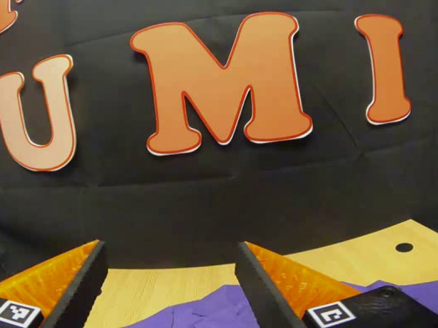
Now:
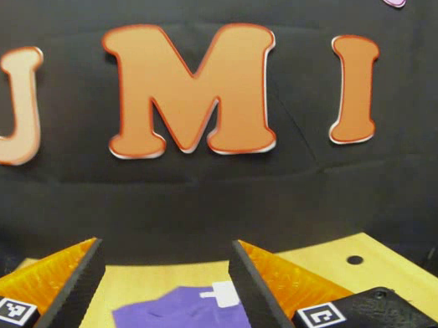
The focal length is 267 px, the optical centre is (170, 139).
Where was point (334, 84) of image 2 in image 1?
[364, 64]
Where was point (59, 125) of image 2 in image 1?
[94, 127]
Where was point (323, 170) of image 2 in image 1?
[364, 153]
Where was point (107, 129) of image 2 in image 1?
[143, 127]
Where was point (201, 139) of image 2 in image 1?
[237, 129]
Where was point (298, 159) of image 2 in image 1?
[337, 143]
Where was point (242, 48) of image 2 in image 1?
[267, 36]
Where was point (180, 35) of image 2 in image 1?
[204, 29]
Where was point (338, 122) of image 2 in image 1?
[373, 102]
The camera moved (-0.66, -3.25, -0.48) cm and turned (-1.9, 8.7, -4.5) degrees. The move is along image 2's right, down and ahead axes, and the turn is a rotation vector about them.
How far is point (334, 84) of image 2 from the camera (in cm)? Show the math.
In image 1: (364, 64)
Lens distortion: too large to triangulate
Depth ≈ 53.4 cm
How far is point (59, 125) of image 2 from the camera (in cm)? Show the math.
In image 1: (94, 127)
Lens distortion: too large to triangulate
Depth ≈ 58.2 cm
